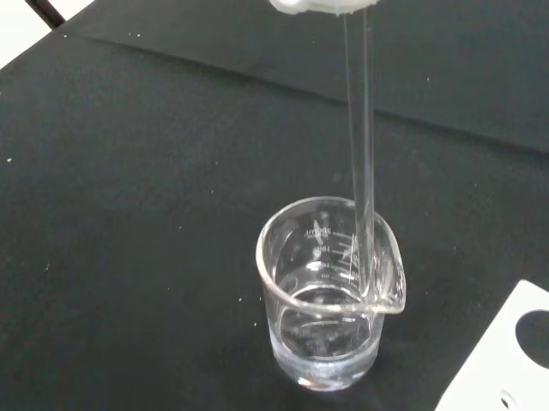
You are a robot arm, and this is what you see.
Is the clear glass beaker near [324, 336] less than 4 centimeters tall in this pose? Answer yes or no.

no

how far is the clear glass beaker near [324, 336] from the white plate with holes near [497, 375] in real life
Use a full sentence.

The segment joining the white plate with holes near [497, 375] and the clear glass beaker near [324, 336] has a length of 7.5 centimeters.

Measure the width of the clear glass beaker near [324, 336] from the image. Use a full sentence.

The width of the clear glass beaker near [324, 336] is 6.9 centimeters.

